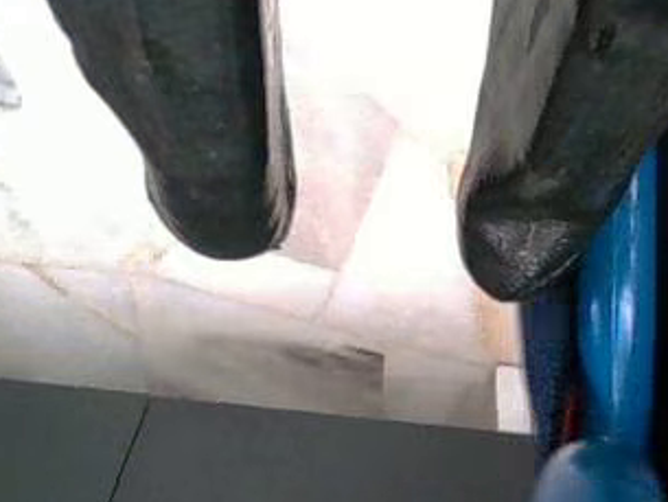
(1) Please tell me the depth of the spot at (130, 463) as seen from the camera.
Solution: The spot at (130, 463) has a depth from the camera of 30.0 inches.
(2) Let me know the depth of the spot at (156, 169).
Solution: The camera's distance to the spot at (156, 169) comes out to 3.1 inches.
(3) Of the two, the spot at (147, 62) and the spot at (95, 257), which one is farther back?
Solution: Measured from the camera, the farther of the spot at (147, 62) and the spot at (95, 257) is the spot at (95, 257).
